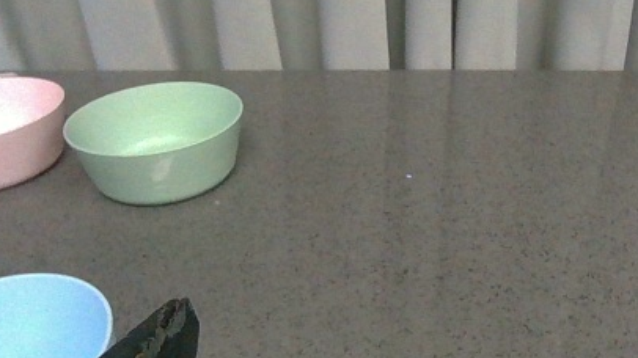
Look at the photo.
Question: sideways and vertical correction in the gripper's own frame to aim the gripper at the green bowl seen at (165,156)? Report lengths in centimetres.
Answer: 14.2 to the left, 11.6 down

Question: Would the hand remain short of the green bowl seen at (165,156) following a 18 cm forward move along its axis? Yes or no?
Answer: Yes.

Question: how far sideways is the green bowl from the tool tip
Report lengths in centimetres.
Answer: 14.2 to the left

